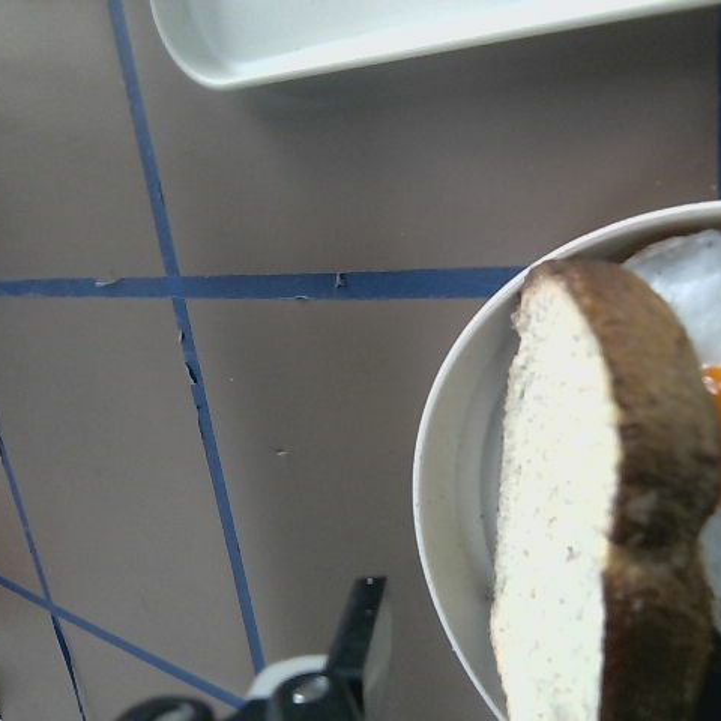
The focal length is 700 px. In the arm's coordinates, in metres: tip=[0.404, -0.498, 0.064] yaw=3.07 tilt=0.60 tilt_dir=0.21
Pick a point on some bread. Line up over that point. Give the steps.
Bread: pixel (613, 451)
Spot straight below the gripper: (516, 611)
Offset right in the picture ≈ 0.035 m
Offset up in the picture ≈ 0.060 m
Picture right, in the arm's axes = (cos(yaw), sin(yaw)) = (cos(3.07), sin(3.07)) = (-0.997, 0.072)
Picture up, in the arm's axes = (-sin(yaw), cos(yaw)) = (-0.072, -0.997)
Move = offset right × picture right + offset up × picture up = 0.035 × (-0.997, 0.072) + 0.060 × (-0.072, -0.997) = (-0.039, -0.057) m
Target = tip + move = (0.404, -0.498) + (-0.039, -0.057) = (0.365, -0.555) m
Distance to move = √((-0.039)² + (-0.057)²) = 0.069 m
Already lined up (within 0.02 m)? 0.069 ≥ 0.02, so no
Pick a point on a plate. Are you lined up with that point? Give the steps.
Plate: pixel (458, 434)
Spot straight below the gripper: (516, 611)
Offset right in the picture ≈ -0.046 m
Offset up in the picture ≈ 0.020 m
Picture right, in the arm's axes = (cos(yaw), sin(yaw)) = (cos(3.07), sin(3.07)) = (-0.997, 0.072)
Picture up, in the arm's axes = (-sin(yaw), cos(yaw)) = (-0.072, -0.997)
Move = offset right × picture right + offset up × picture up = -0.046 × (-0.997, 0.072) + 0.020 × (-0.072, -0.997) = (0.044, -0.023) m
Target = tip + move = (0.404, -0.498) + (0.044, -0.023) = (0.448, -0.521) m
Distance to move = √(0.044² + (-0.023)²) = 0.050 m
Lined up (within 0.02 m)? 0.050 ≥ 0.02, so no
